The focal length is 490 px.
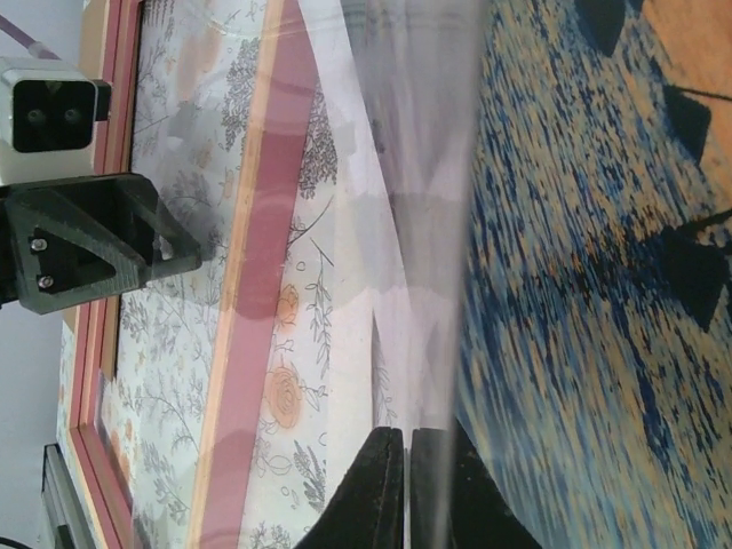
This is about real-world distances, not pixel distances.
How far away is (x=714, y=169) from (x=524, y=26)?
0.206 ft

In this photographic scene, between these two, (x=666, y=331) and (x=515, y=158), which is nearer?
(x=666, y=331)

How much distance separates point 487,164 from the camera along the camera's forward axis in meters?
0.133

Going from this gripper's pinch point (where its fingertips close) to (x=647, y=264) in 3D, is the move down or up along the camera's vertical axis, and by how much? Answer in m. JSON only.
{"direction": "up", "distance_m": 0.037}

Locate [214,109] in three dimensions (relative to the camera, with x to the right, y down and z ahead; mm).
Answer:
(-89, -98, 298)

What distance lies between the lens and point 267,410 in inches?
9.03

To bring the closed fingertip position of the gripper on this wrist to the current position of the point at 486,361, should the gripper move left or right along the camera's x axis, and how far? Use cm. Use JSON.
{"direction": "right", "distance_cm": 2.4}

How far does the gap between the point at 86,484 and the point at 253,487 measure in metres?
0.295

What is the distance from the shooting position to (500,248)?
0.127m

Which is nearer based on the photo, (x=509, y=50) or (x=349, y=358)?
(x=509, y=50)

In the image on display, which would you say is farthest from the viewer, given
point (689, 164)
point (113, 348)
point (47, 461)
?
point (47, 461)

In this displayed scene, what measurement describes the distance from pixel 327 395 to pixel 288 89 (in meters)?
0.125

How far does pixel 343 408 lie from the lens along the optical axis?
0.179m

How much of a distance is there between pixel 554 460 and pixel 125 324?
1.379 ft

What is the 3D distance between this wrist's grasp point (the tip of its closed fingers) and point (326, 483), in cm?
10.5

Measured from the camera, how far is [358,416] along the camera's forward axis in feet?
0.569

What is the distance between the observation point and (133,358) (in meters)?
0.419

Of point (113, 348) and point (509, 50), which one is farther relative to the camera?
point (113, 348)

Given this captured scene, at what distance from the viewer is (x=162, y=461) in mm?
348

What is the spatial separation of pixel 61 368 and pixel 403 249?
2.407ft

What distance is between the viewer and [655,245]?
0.319 feet

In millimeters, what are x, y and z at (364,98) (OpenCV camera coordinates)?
(0, -61, 170)

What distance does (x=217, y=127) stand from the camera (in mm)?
292

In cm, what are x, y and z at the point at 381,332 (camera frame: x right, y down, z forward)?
(0.6, 2.0, 16.7)

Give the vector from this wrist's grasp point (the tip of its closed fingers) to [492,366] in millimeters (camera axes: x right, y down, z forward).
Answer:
(25, -10, 33)

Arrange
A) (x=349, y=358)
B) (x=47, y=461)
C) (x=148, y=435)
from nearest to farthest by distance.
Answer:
(x=349, y=358), (x=148, y=435), (x=47, y=461)
